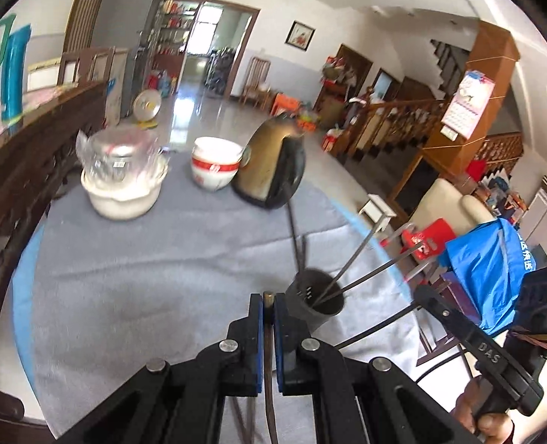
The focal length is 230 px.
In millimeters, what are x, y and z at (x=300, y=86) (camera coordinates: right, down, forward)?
(585, -2836, 4211)

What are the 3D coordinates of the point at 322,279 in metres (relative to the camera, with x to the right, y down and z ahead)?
(0.074, 0.086, 0.332)

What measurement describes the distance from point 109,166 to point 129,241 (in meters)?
0.14

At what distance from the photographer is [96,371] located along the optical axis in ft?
0.60

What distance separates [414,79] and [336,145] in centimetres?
366.4

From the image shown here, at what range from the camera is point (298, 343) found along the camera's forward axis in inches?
3.20

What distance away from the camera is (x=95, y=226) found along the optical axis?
0.35 meters

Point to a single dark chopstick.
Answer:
[270,389]

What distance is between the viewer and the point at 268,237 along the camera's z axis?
50.0cm

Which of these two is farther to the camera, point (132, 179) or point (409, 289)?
point (409, 289)

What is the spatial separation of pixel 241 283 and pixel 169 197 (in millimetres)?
262

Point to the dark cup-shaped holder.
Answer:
[315,302]

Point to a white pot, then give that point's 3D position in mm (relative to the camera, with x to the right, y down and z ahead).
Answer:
(123, 193), at (-253, -53, 332)

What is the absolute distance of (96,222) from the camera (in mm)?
358

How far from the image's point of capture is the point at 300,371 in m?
0.07

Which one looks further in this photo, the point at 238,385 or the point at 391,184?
the point at 391,184

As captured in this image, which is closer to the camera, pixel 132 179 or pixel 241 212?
pixel 132 179

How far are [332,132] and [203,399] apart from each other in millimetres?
3586

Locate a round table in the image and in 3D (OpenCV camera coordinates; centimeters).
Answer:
(121, 284), at (-23.7, 9.3, 29.5)

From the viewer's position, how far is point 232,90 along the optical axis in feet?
13.01

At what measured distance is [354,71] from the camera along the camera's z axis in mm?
4185
